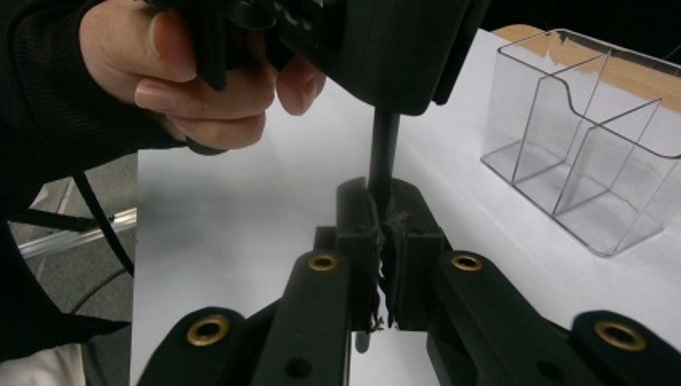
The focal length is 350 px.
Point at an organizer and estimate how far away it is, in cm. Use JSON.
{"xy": [582, 148], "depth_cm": 21.2}
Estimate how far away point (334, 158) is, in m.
0.35
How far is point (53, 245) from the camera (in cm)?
123.3
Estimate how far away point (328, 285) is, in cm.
6.6
